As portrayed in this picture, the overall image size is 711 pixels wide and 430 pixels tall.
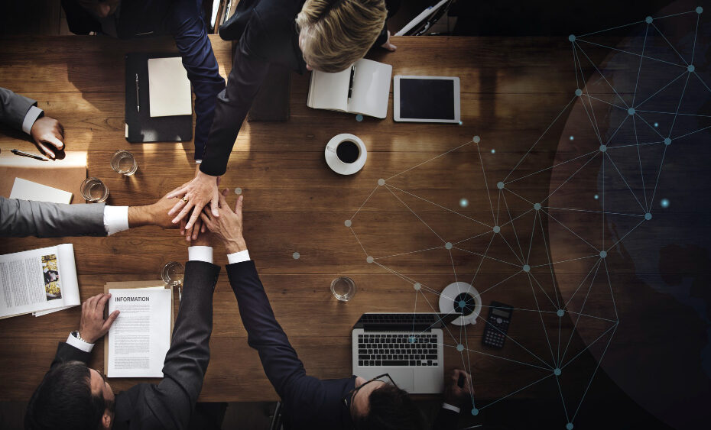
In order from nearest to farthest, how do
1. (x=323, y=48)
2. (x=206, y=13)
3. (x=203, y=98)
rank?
(x=323, y=48) → (x=203, y=98) → (x=206, y=13)

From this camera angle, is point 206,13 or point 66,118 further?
point 206,13

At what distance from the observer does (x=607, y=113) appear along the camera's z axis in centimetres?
145

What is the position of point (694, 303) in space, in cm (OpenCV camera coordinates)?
(111, 29, 130)

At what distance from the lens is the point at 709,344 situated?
1244 mm

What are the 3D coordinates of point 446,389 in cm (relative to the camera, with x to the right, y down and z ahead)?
(33, 63, 142)

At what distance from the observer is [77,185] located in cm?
146

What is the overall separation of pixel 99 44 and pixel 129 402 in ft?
4.27

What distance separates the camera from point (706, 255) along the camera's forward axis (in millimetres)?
1320

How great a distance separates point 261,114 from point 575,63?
1194 millimetres

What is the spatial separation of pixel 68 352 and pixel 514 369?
62.0 inches

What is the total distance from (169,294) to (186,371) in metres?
0.29

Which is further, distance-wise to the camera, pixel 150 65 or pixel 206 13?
pixel 206 13

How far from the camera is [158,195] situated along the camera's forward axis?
1.46m

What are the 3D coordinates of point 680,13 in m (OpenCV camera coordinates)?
(1.11, -0.69, 1.35)

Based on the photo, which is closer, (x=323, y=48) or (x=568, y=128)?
(x=323, y=48)

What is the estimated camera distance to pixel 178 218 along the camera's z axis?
4.51 feet

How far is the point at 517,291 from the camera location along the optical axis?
146cm

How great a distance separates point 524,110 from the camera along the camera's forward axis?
4.91 ft

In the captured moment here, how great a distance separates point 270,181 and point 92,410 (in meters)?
0.93

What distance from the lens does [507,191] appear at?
4.87ft

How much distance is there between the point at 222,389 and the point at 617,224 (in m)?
1.54

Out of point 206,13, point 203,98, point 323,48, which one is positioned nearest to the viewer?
point 323,48
